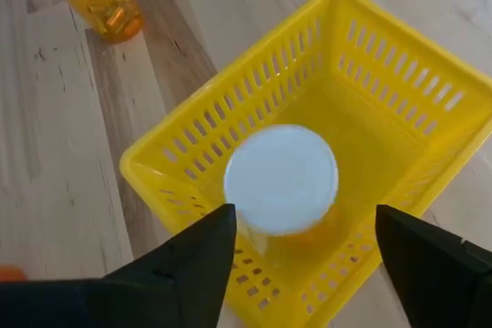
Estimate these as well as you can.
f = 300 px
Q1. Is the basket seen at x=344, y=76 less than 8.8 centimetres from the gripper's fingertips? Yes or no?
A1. no

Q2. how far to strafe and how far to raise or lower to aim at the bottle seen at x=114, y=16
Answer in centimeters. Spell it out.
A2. thirteen centimetres to the left / eight centimetres up

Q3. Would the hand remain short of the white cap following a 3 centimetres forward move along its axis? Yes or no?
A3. no

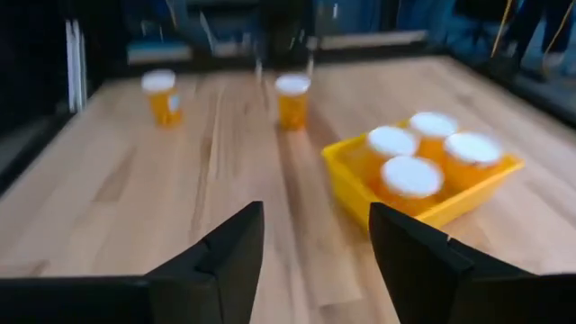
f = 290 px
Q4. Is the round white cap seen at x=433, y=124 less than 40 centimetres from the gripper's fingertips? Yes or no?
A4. yes

